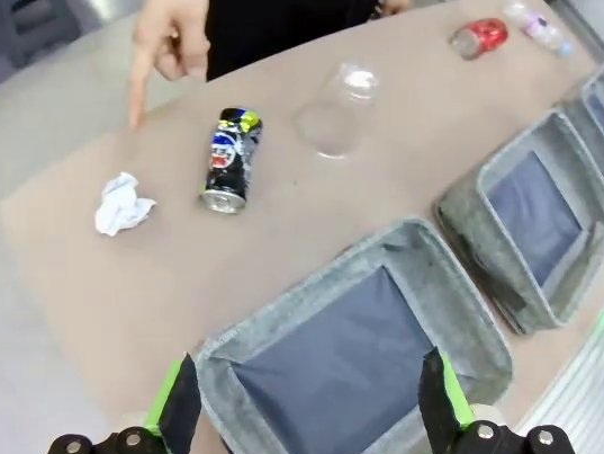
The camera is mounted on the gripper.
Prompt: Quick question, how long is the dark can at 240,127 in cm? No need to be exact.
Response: 12 cm.

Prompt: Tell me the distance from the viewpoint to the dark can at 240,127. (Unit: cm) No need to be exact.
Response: 43 cm.

